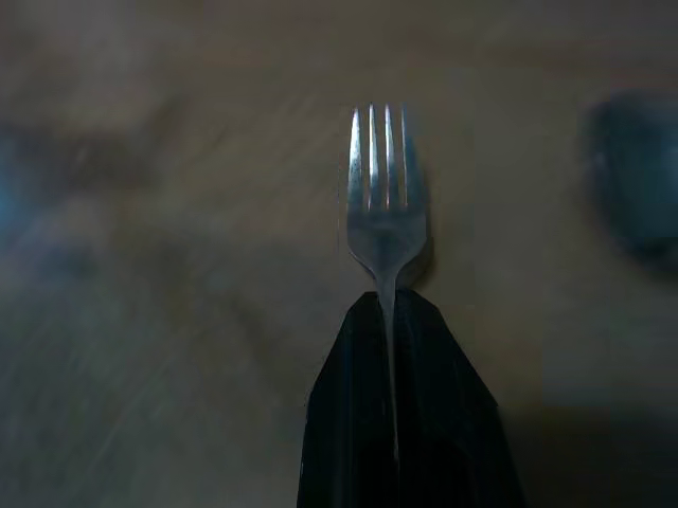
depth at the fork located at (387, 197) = 12.4 centimetres
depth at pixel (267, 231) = 13.6 centimetres
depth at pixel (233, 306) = 12.1 centimetres
